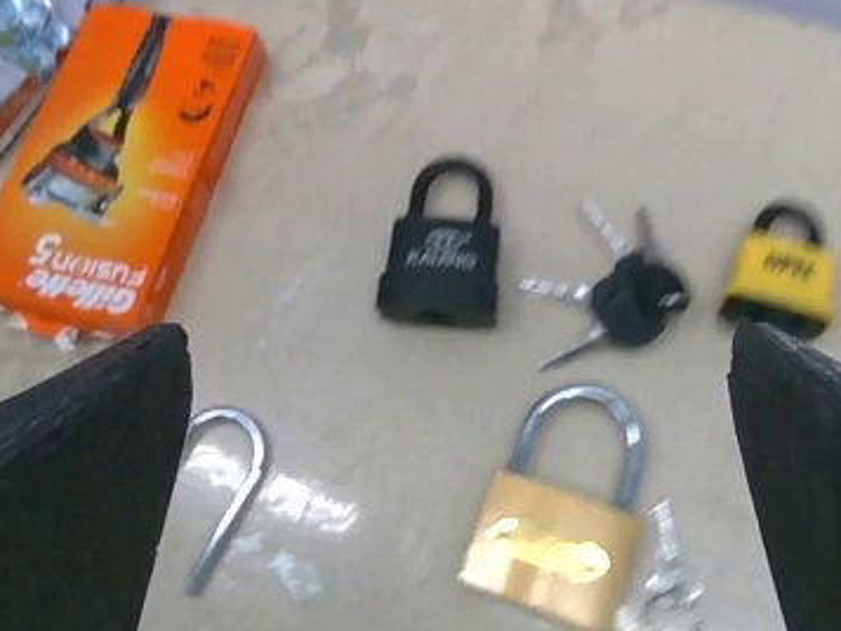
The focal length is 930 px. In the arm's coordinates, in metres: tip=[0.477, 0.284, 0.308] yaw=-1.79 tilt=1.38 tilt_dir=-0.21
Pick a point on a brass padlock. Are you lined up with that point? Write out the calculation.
Brass padlock: pixel (559, 533)
Spot straight below the gripper: (505, 585)
Error right in the image ≈ 0.023 m
Error up in the image ≈ 0.021 m
Image right, in the arm's axes = (cos(yaw), sin(yaw)) = (cos(-1.79), sin(-1.79)) = (-0.217, -0.976)
Image up, in the arm's axes = (-sin(yaw), cos(yaw)) = (0.976, -0.217)
Move = error right × image right + error up × image up = 0.023 × (-0.217, -0.976) + 0.021 × (0.976, -0.217) = (0.016, -0.027) m
Goal = tip + move = (0.477, 0.284) + (0.016, -0.027) = (0.493, 0.257) m
Distance to move = √(0.016² + (-0.027)²) = 0.031 m
Lined up (within 0.02 m)? 0.031 ≥ 0.02, so no
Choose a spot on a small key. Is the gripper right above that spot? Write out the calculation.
Small key: pixel (667, 580)
Spot straight below the gripper: (505, 585)
Error right in the image ≈ 0.069 m
Error up in the image ≈ 0.003 m
Image right, in the arm's axes = (cos(yaw), sin(yaw)) = (cos(-1.79), sin(-1.79)) = (-0.217, -0.976)
Image up, in the arm's axes = (-sin(yaw), cos(yaw)) = (0.976, -0.217)
Move = error right × image right + error up × image up = 0.069 × (-0.217, -0.976) + 0.003 × (0.976, -0.217) = (-0.012, -0.068) m
Goal = tip + move = (0.477, 0.284) + (-0.012, -0.068) = (0.465, 0.216) m
Distance to move = √((-0.012)² + (-0.068)²) = 0.069 m
Lined up (within 0.02 m)? 0.069 ≥ 0.02, so no
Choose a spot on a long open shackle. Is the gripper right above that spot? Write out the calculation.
Long open shackle: pixel (246, 502)
Spot straight below the gripper: (505, 585)
Error right in the image ≈ -0.117 m
Error up in the image ≈ 0.038 m
Image right, in the arm's axes = (cos(yaw), sin(yaw)) = (cos(-1.79), sin(-1.79)) = (-0.217, -0.976)
Image up, in the arm's axes = (-sin(yaw), cos(yaw)) = (0.976, -0.217)
Move = error right × image right + error up × image up = -0.117 × (-0.217, -0.976) + 0.038 × (0.976, -0.217) = (0.062, 0.106) m
Goal = tip + move = (0.477, 0.284) + (0.062, 0.106) = (0.539, 0.390) m
Distance to move = √(0.062² + 0.106²) = 0.123 m
Lined up (within 0.02 m)? 0.123 ≥ 0.02, so no
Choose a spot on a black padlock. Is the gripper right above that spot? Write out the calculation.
Black padlock: pixel (444, 250)
Spot straight below the gripper: (505, 585)
Error right in the image ≈ -0.026 m
Error up in the image ≈ 0.147 m
Image right, in the arm's axes = (cos(yaw), sin(yaw)) = (cos(-1.79), sin(-1.79)) = (-0.217, -0.976)
Image up, in the arm's axes = (-sin(yaw), cos(yaw)) = (0.976, -0.217)
Move = error right × image right + error up × image up = -0.026 × (-0.217, -0.976) + 0.147 × (0.976, -0.217) = (0.149, -0.007) m
Goal = tip + move = (0.477, 0.284) + (0.149, -0.007) = (0.626, 0.277) m
Distance to move = √(0.149² + (-0.007)²) = 0.149 m
Lined up (within 0.02 m)? 0.149 ≥ 0.02, so no
